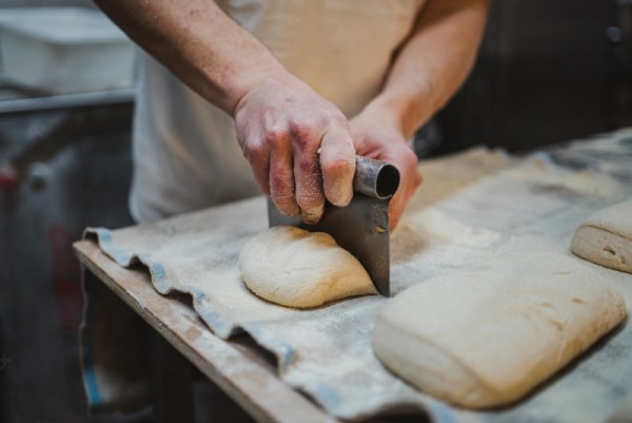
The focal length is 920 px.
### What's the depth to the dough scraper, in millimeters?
759 millimeters

